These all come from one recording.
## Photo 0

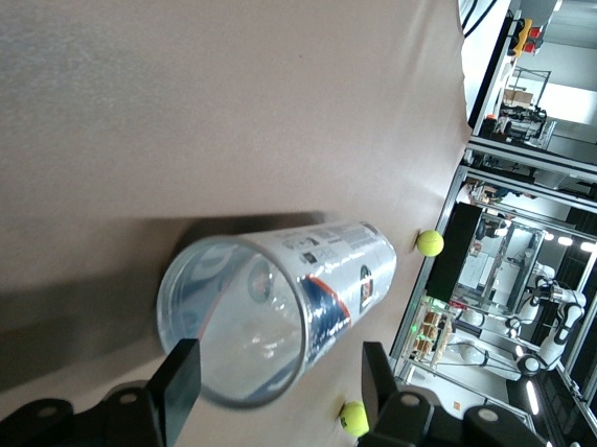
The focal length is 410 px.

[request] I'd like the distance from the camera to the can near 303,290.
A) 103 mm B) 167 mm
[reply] B) 167 mm
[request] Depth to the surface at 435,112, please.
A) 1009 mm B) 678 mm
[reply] B) 678 mm
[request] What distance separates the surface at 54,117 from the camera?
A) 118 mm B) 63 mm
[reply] A) 118 mm
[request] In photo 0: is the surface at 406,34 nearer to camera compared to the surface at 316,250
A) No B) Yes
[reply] A) No
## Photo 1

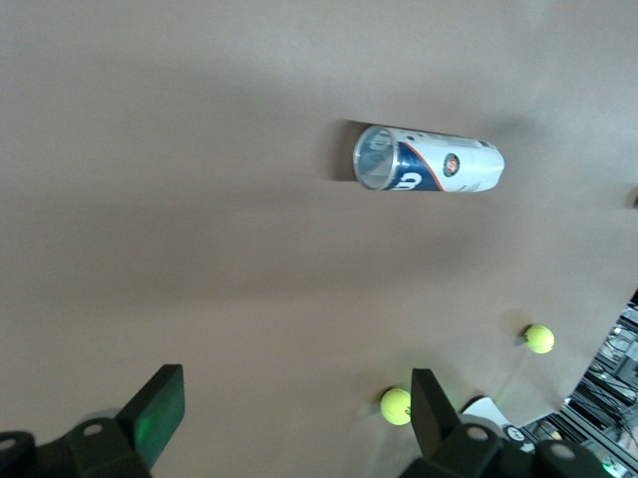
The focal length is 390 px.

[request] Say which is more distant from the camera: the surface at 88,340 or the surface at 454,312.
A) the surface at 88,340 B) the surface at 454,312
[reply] B) the surface at 454,312
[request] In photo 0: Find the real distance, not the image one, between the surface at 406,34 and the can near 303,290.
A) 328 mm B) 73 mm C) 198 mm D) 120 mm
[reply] A) 328 mm
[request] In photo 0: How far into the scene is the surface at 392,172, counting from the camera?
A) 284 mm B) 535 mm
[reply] B) 535 mm
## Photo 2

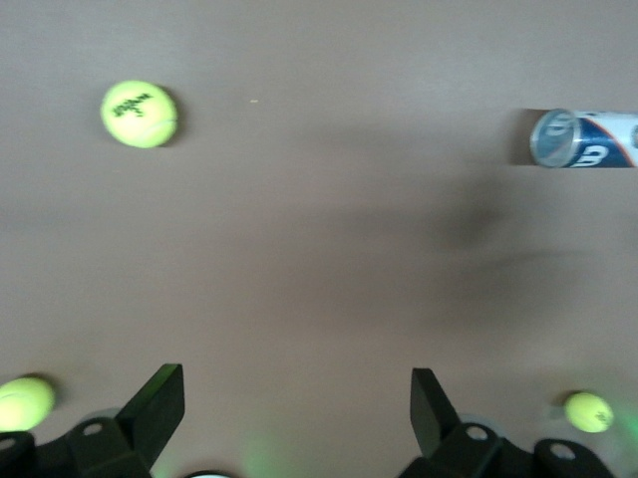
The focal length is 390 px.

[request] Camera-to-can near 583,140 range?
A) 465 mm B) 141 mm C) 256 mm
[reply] A) 465 mm
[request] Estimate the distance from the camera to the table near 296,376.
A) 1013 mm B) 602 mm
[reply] B) 602 mm
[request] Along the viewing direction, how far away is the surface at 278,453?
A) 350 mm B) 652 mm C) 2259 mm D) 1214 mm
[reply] B) 652 mm
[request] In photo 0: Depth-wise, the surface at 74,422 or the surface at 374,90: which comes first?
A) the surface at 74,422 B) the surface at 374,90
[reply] A) the surface at 74,422
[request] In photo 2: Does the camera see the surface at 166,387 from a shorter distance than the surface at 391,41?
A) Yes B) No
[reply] A) Yes
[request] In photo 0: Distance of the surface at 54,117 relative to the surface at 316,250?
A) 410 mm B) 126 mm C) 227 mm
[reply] B) 126 mm
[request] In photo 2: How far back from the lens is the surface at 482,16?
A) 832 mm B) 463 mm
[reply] B) 463 mm
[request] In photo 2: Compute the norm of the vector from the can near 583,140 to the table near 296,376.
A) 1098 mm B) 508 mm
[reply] B) 508 mm
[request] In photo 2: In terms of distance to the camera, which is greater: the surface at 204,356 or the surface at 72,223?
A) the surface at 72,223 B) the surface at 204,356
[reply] B) the surface at 204,356
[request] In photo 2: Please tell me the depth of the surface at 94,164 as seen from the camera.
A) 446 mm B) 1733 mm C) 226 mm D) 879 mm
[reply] A) 446 mm
